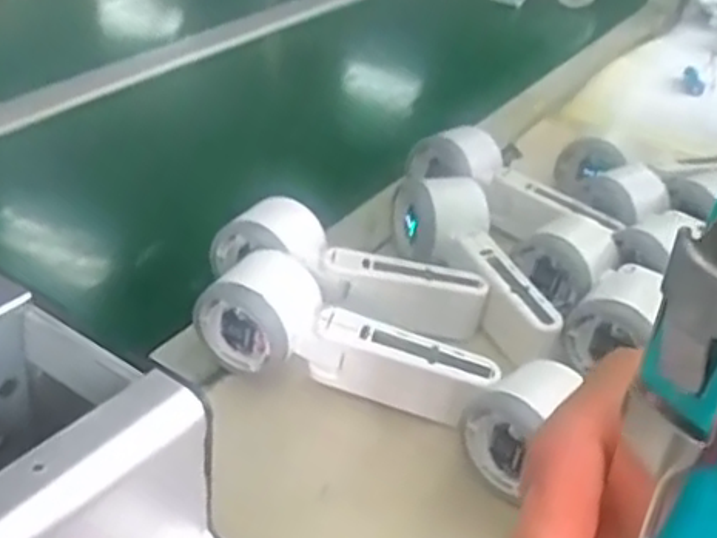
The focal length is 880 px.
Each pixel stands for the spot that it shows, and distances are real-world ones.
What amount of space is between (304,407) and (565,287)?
18.6 centimetres

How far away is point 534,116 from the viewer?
0.84 m

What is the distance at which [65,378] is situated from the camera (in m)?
0.31

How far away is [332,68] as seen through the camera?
171.5 cm

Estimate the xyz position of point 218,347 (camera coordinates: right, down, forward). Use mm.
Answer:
(-79, 44, 496)

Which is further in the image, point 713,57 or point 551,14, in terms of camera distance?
point 551,14

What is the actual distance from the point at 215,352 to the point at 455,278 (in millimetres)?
150

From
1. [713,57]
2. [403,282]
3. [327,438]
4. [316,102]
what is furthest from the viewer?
[316,102]

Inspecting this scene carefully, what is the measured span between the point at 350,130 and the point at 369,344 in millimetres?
1477

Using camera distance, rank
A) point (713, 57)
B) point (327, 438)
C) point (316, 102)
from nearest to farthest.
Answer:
point (327, 438) → point (713, 57) → point (316, 102)

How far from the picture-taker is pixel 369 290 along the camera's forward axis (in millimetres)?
528

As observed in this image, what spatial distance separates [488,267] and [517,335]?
0.158 feet

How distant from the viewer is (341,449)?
463 mm

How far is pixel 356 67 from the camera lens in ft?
5.61

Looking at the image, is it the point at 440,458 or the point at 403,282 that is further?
the point at 403,282

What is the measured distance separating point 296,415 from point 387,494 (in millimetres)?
66

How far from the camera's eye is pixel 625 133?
81.4 cm

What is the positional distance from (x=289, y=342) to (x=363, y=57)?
125.0 cm

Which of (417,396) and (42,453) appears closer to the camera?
(42,453)

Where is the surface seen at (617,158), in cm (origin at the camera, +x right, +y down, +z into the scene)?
(19.4, -8.3, 66.6)

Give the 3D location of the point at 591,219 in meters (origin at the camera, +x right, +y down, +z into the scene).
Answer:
(0.159, -0.034, 0.605)

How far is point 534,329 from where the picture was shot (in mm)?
508

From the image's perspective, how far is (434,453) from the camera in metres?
0.47
